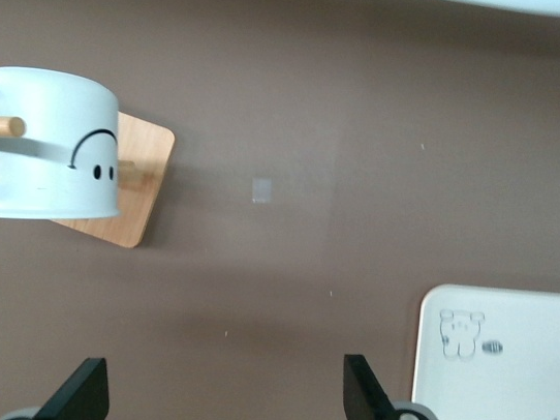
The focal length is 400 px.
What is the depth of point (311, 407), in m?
0.523
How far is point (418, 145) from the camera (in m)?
0.519
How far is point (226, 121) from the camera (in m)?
0.519
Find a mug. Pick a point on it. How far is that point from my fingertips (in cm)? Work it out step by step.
Where the fingertips would meet: at (228, 365), depth ≈ 16.4 cm
Mug: at (56, 172), depth ≈ 23.7 cm
Forward = object depth − fingertip depth = 23.7 − 16.4 = 7.3 cm
Right of the fingertips ≈ -10.7 cm
Down from the fingertips ≈ -8.7 cm
Straight-line distance = √(forward² + right² + down²) = √(7.3² + (-10.7)² + (-8.7)²) = 15.6 cm
